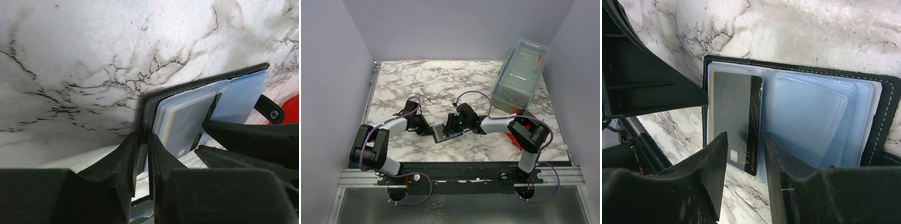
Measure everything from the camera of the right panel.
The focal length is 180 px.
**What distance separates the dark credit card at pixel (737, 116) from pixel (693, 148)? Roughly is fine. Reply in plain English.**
The distance of the dark credit card at pixel (737, 116) from pixel (693, 148) is about 11cm.

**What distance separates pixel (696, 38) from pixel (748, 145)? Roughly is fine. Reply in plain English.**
The distance of pixel (696, 38) from pixel (748, 145) is about 12cm.

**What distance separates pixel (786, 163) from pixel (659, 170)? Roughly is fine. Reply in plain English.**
The distance of pixel (786, 163) from pixel (659, 170) is about 31cm.

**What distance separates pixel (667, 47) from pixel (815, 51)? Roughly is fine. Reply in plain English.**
The distance of pixel (667, 47) from pixel (815, 51) is about 19cm.

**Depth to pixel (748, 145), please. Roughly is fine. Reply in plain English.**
In this image, the depth of pixel (748, 145) is roughly 16cm.

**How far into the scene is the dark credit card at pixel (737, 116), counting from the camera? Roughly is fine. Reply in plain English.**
The camera sees the dark credit card at pixel (737, 116) at a depth of 16cm.

